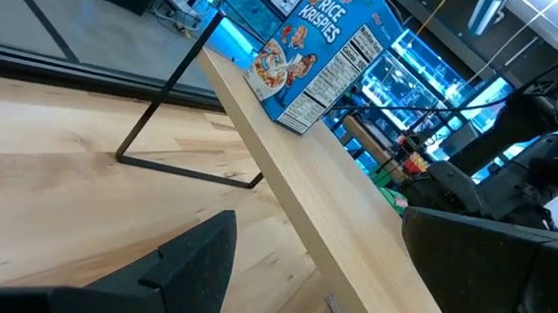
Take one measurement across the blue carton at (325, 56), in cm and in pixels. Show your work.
Real size ≈ 8.2 cm
Opposite edges: (286, 17), (352, 83)
Size in the image = √((352 - 286)² + (83 - 17)²) = 93 px
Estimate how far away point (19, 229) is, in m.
0.210
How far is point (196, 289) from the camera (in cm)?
7.4
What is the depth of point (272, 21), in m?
3.316
